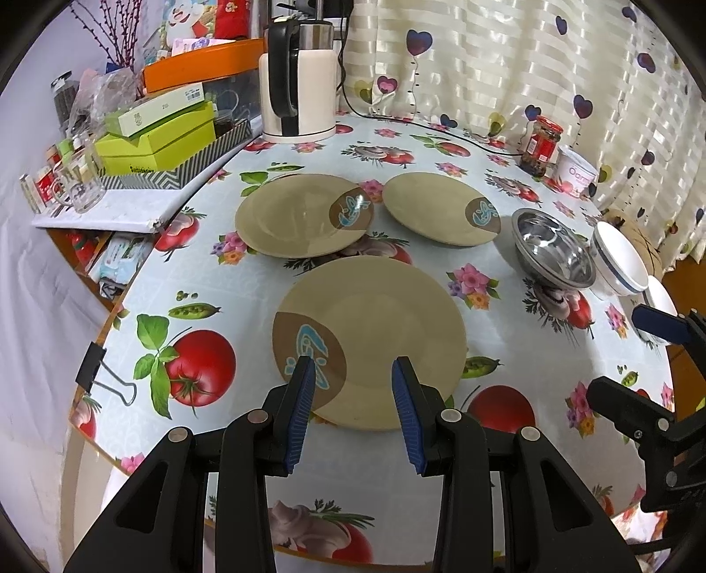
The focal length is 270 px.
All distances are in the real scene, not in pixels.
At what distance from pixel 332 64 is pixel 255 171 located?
0.24 meters

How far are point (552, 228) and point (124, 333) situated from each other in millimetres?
506

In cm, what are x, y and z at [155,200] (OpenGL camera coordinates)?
(-30.4, 14.9, -32.3)

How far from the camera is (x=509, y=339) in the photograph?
0.22 meters

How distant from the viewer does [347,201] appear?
0.970 ft

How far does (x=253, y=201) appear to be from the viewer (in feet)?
0.93

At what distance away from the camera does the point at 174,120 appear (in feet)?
0.97

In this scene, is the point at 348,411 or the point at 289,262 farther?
the point at 289,262

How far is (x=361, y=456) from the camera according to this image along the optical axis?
159 millimetres

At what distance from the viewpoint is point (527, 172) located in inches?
17.91

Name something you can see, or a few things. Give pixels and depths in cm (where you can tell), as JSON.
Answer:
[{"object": "steel bowl", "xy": [551, 254], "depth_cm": 28.4}, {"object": "binder clip", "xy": [99, 375]}, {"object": "kettle", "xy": [298, 82], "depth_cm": 33.2}]

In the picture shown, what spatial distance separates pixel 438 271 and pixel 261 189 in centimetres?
22.3

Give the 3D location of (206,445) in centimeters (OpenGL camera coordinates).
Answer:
(-4.6, -4.7, -6.8)

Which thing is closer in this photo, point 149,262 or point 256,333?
point 256,333

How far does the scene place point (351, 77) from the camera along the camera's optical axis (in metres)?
0.46

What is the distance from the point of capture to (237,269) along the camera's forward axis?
0.25 meters

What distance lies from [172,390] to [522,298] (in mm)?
339
